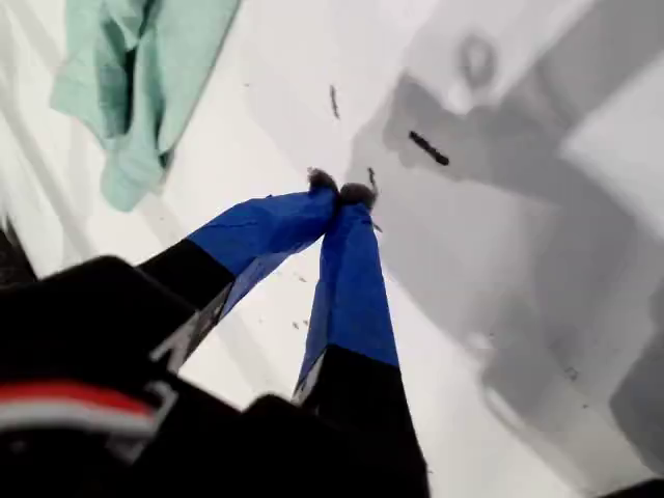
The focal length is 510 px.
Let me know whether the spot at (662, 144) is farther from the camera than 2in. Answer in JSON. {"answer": true}
